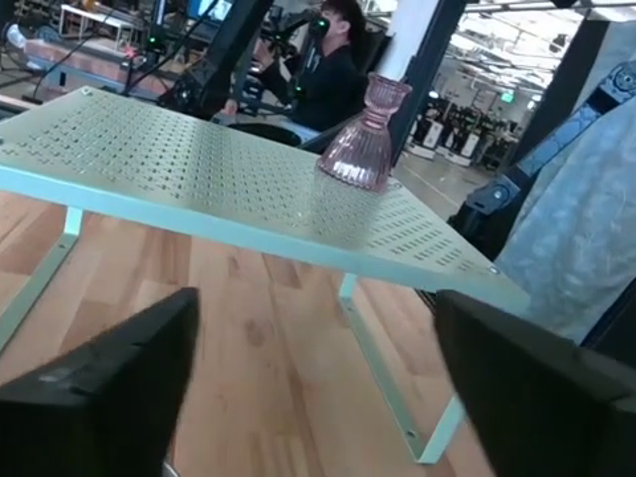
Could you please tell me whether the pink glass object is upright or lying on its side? It is standing upright.
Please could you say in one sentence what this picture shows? The picture shows a gripper's view of a pale green perforated stand with a pink glass piece on it, set on a wooden surface in a busy workspace.
Estimate how far from the lens the table at x=211, y=166 is. Answer in centimetres. 28 centimeters
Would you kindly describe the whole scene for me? A pale green perforated metal stand sits on a wooden surface, with a pink ribbed glass piece on top holding something white. Two blurry dark gripper fingers appear in the foreground, and black mechanical arms or frames rise around the stand. Behind them, a person in dark clothing is seated in a large, busy indoor workspace full of equipment.
